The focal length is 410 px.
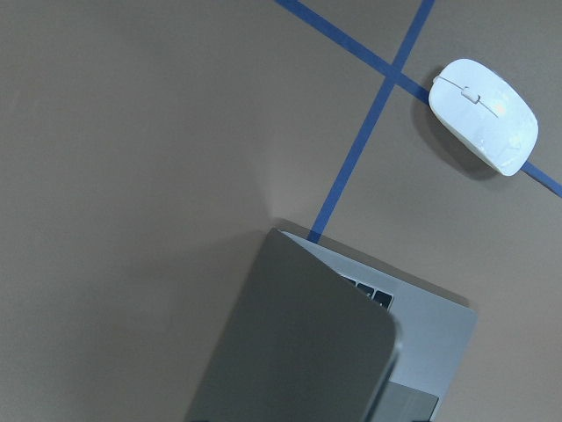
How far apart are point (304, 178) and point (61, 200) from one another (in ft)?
0.556

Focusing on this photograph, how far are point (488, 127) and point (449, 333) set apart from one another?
17.9 cm

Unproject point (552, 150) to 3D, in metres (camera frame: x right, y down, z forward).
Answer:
(0.251, -0.057, 0.375)

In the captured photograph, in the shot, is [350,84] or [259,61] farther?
[350,84]

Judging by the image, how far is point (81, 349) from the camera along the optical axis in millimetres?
282

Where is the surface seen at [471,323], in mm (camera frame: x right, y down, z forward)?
(171, 100, 367)

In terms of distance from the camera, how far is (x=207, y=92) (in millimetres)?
285

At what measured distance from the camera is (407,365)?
348mm

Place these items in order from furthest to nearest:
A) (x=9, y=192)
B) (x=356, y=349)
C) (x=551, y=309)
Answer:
(x=551, y=309) > (x=9, y=192) > (x=356, y=349)

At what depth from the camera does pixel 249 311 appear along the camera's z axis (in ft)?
0.916

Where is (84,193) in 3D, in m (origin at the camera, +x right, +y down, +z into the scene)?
(-0.130, -0.013, 0.270)

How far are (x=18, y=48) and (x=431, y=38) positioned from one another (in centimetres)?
29.7

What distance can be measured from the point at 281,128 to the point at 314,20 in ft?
0.273

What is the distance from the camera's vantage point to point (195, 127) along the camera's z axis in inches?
11.22

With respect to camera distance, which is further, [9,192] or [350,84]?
[350,84]

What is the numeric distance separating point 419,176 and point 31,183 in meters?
0.287

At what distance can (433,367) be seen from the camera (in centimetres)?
35.7

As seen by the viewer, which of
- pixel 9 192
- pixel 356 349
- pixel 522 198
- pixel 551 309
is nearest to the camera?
pixel 356 349

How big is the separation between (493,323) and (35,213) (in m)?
0.389

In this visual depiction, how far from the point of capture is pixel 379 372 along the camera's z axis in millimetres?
149

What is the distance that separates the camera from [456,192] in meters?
0.352

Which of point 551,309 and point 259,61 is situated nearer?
point 259,61

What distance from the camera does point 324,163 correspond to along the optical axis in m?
0.317
